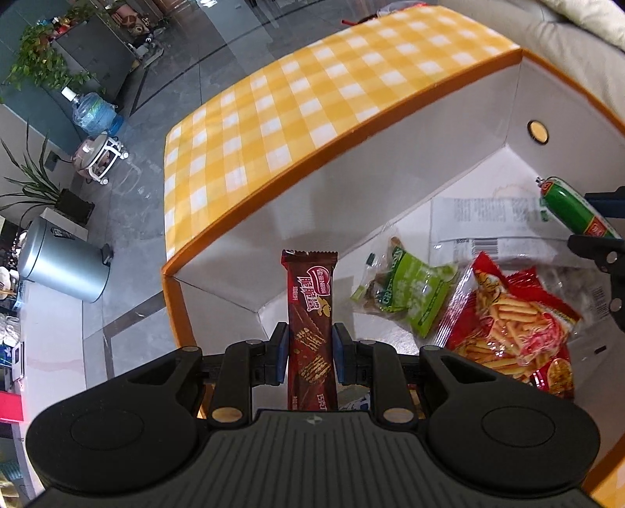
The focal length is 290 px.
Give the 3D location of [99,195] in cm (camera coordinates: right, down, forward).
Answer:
(-124.0, -38.2, 131.3)

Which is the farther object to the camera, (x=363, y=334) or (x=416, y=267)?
(x=363, y=334)

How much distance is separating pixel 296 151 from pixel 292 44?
4.448ft

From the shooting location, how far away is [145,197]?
1092mm

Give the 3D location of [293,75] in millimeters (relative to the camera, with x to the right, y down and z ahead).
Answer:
(-31, -273, 366)

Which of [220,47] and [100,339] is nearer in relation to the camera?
[100,339]

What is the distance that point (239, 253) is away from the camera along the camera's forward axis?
17.6 centimetres

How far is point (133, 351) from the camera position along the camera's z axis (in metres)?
0.818

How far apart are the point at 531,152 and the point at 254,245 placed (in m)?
0.249

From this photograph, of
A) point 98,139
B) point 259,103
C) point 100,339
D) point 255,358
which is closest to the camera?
point 255,358

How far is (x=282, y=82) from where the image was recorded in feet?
1.204

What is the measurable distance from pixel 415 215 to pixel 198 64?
2008mm

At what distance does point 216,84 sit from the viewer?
1273 mm

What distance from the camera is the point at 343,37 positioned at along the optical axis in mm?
373

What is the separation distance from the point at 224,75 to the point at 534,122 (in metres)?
1.588

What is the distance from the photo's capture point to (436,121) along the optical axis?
0.159 meters

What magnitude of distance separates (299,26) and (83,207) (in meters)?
1.600

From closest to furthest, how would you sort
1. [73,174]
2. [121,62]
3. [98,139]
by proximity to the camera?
[98,139] → [73,174] → [121,62]

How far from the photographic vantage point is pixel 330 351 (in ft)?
0.448

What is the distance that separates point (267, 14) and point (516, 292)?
7.797 ft

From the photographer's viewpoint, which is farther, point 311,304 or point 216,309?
point 216,309

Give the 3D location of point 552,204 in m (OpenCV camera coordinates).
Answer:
(0.144, -0.034, 0.131)

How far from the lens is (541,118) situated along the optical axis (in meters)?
0.159
